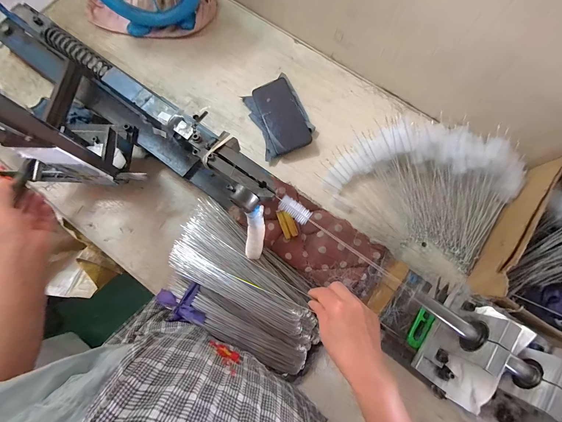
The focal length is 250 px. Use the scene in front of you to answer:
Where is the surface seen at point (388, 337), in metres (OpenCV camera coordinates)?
(0.207, 0.244, 0.481)

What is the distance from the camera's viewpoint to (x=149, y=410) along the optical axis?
0.203 meters

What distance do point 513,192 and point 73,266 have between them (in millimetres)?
934

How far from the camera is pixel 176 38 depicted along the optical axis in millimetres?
586

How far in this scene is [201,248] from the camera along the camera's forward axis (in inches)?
17.80

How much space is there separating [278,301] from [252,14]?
24.83 inches

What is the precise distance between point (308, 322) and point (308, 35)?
0.572m

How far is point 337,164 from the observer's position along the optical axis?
19.44 inches

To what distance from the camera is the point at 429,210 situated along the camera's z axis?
1.544 ft

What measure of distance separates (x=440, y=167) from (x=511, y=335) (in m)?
0.293

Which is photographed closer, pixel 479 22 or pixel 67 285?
pixel 479 22

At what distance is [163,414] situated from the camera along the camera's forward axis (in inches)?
8.03

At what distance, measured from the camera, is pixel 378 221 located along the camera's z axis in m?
0.484

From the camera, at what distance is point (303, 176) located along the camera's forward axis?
507 mm

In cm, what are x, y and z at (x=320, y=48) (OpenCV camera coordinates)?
(8.8, -36.1, 55.5)

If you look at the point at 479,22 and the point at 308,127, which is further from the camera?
the point at 308,127

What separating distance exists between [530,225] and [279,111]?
1.537 ft

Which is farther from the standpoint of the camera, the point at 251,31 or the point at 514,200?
the point at 251,31

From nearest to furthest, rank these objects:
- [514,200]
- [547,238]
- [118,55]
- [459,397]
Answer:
1. [459,397]
2. [547,238]
3. [514,200]
4. [118,55]

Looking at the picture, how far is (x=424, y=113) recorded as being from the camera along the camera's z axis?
1.742 ft

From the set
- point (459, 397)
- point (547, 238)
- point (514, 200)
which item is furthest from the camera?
point (514, 200)

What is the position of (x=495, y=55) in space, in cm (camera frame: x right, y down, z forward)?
(32.5, -23.5, 37.8)

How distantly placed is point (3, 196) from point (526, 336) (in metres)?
0.751
